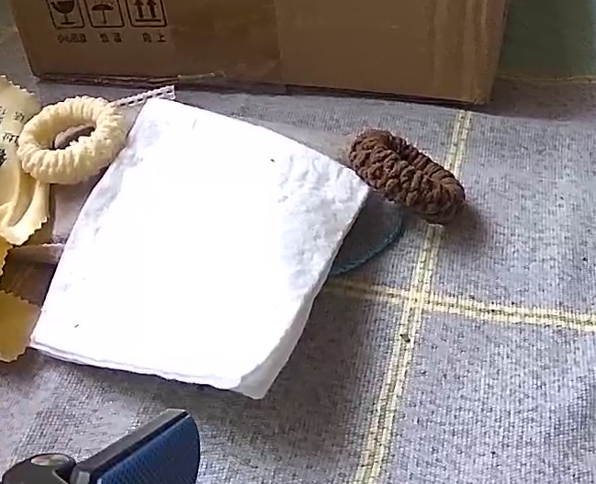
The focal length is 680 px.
**distance from camera to pixel 78,142?**
about 0.252 m

**Along the viewing direction, how far away is the grey table at 582,367?**
about 0.200 m

**which one closer to camera, pixel 327,257 or pixel 275,120?**
pixel 327,257

**0.7 m: is pixel 206,86 farther than that from the camera?**
no

**Need depth of pixel 487,375 from the camera.**
about 0.207 m

